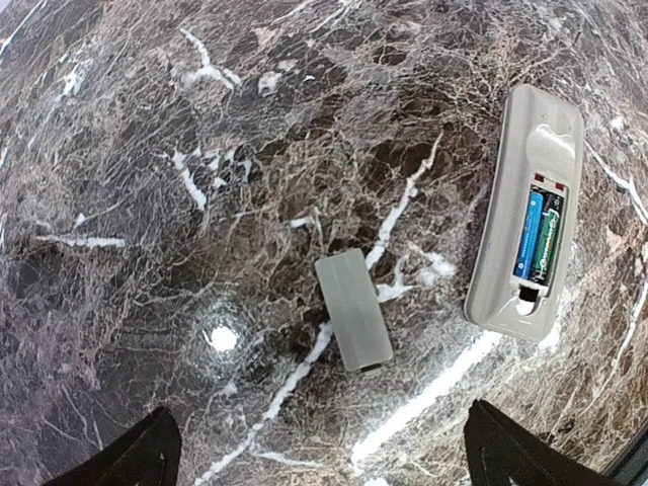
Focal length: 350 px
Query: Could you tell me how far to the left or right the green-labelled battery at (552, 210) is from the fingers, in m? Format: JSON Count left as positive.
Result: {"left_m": -0.111}
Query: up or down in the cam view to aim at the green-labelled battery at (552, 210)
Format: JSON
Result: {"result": "up"}
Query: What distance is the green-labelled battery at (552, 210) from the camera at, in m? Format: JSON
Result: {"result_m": 0.140}
